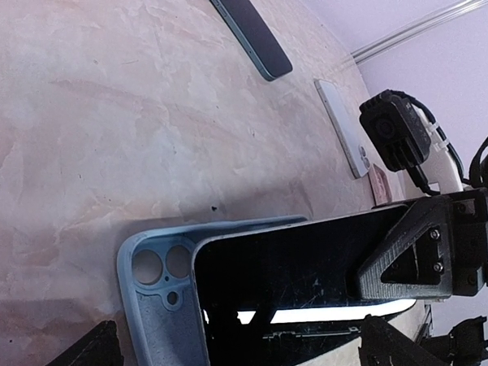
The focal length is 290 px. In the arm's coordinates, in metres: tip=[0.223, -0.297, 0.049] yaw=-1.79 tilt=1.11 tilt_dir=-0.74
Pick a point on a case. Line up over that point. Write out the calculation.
Case: at (150, 326)
Where the gripper would land: (205, 335)
Offset right in the picture ≈ -0.013 m
Offset up in the picture ≈ 0.002 m
Picture right, in the arm's axes = (cos(yaw), sin(yaw)) = (cos(-1.79), sin(-1.79)) = (-0.217, -0.976)
Picture up, in the arm's axes = (-sin(yaw), cos(yaw)) = (0.976, -0.217)
Move = offset right × picture right + offset up × picture up = -0.013 × (-0.217, -0.976) + 0.002 × (0.976, -0.217) = (0.005, 0.012) m
New position = tip + move = (0.223, -0.297) + (0.005, 0.012) = (0.228, -0.285) m
Length of the move = √(0.005² + 0.012²) = 0.013 m
Lined up to begin with (within 0.02 m)? 0.013 < 0.02, so yes
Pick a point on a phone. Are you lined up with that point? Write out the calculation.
Phone: at (300, 277)
Where the gripper would land: (205, 335)
Offset right in the picture ≈ 0.037 m
Offset up in the picture ≈ 0.025 m
Picture right, in the arm's axes = (cos(yaw), sin(yaw)) = (cos(-1.79), sin(-1.79)) = (-0.217, -0.976)
Picture up, in the arm's axes = (-sin(yaw), cos(yaw)) = (0.976, -0.217)
Move = offset right × picture right + offset up × picture up = 0.037 × (-0.217, -0.976) + 0.025 × (0.976, -0.217) = (0.016, -0.042) m
New position = tip + move = (0.223, -0.297) + (0.016, -0.042) = (0.239, -0.339) m
Length of the move = √(0.016² + (-0.042)²) = 0.045 m
Lined up (within 0.02 m)? 0.045 ≥ 0.02, so no
